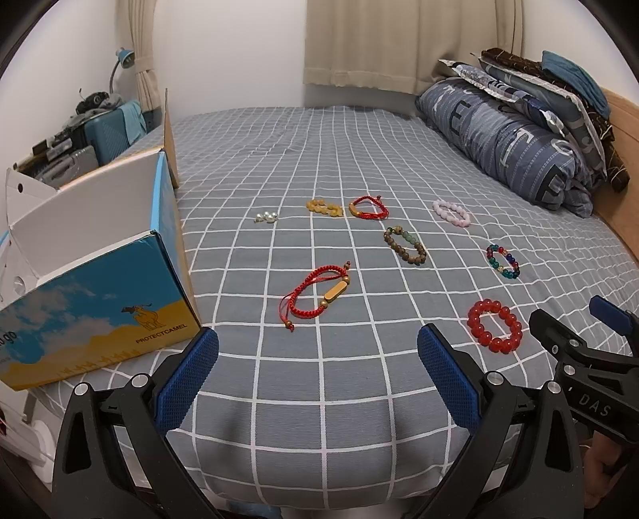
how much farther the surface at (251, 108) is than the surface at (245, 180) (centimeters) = 56.2
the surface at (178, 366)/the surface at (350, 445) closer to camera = surface at (178, 366)
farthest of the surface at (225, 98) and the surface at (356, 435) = surface at (225, 98)
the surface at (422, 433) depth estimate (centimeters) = 13.4
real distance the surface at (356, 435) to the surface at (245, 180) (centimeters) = 47.6
